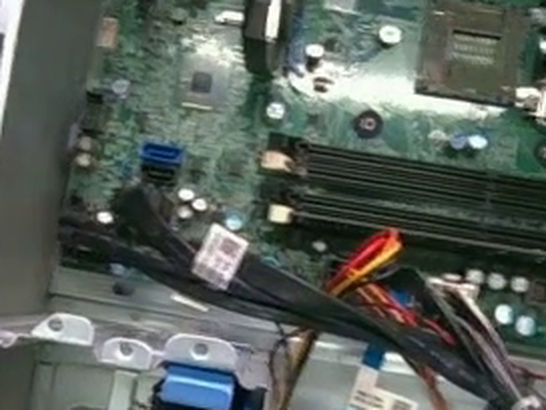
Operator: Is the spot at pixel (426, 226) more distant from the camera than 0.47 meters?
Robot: nope
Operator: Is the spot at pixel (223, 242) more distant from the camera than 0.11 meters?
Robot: yep
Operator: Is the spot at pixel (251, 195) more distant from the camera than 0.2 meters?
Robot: yep
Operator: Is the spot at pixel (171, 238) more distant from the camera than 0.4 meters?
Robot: nope
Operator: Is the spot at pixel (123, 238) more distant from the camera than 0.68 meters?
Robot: nope
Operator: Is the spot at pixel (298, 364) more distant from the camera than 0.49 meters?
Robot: nope
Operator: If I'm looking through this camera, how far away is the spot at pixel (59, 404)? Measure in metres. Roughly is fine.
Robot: That's 0.34 meters.
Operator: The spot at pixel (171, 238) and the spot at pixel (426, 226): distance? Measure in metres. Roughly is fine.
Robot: Roughly 0.11 meters.
